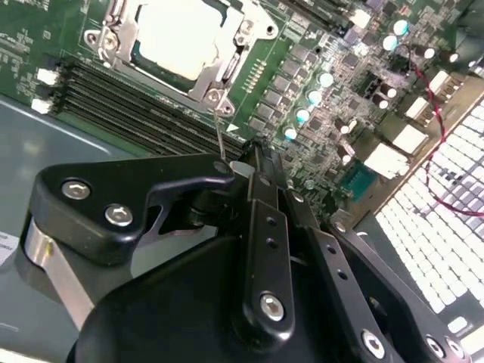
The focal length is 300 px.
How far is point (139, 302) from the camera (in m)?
0.060
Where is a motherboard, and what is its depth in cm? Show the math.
Pixel: (311, 76)
Edges: (34, 108), (430, 108)
Size in the image = 430 - 34 = 396 px
Actual size ≈ 25.1 cm
Distance from the camera = focal length * actual size / size in the image = 300 * 25.1 / 396 = 19.0 cm
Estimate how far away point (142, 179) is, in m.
0.089
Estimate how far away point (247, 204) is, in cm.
10.3
